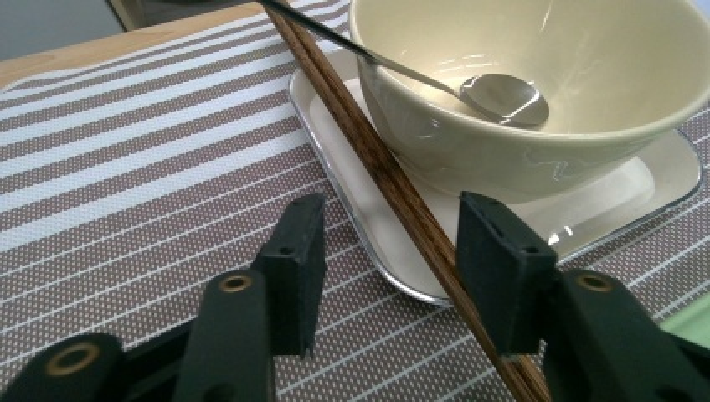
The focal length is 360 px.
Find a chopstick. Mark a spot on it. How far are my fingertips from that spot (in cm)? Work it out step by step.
Where the fingertips would meet: pixel (386, 225), depth ≈ 11.4 cm
Chopstick: pixel (518, 372), depth ≈ 10.0 cm
Ahead = object depth - fingertip depth = 10.0 - 11.4 = -1.4 cm
Right of the fingertips ≈ 3.5 cm
Down from the fingertips ≈ 4.0 cm
Straight-line distance = sqrt(ahead^2 + right^2 + down^2) = sqrt((-1.4)^2 + 3.5^2 + 4.0^2) = 5.5 cm
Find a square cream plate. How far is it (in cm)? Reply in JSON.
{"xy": [578, 218], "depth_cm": 15.5}
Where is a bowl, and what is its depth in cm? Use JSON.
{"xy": [612, 54], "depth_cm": 15.3}
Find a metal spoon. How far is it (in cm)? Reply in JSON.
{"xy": [499, 96], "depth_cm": 17.5}
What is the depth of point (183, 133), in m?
0.191
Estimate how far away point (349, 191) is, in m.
0.158
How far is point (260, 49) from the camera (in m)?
0.232
